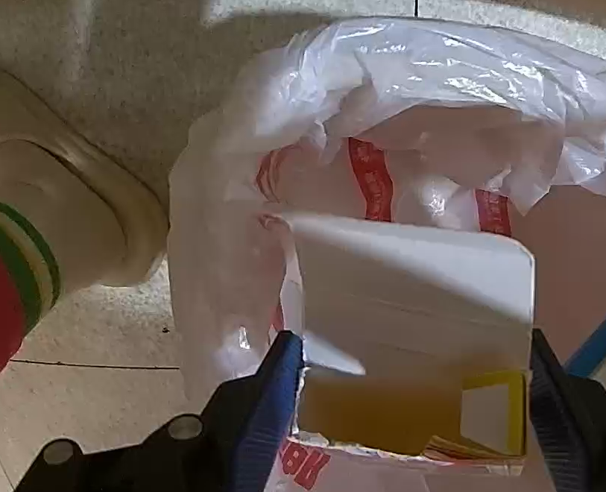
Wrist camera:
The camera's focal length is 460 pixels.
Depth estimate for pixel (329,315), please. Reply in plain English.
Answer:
From the viewpoint of this photo, pixel (329,315) is 10.8 cm away.
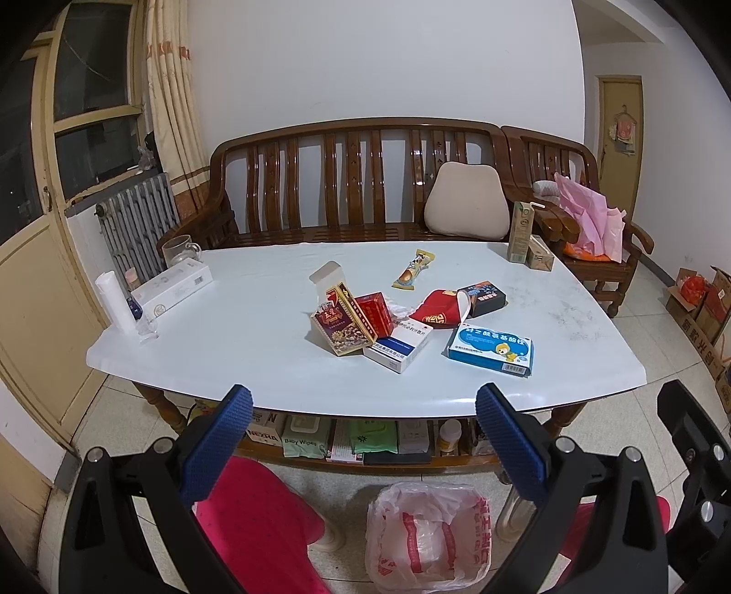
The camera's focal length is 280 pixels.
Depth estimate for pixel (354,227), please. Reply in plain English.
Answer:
From the viewpoint of this photo, pixel (354,227) is 141.4 cm away.
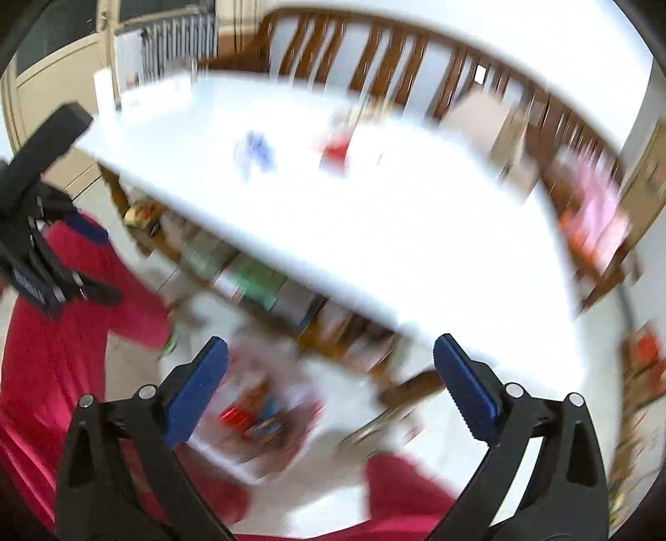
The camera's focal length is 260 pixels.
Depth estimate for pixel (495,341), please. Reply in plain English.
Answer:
From the viewpoint of this photo, pixel (495,341) is 18.1 cm away.
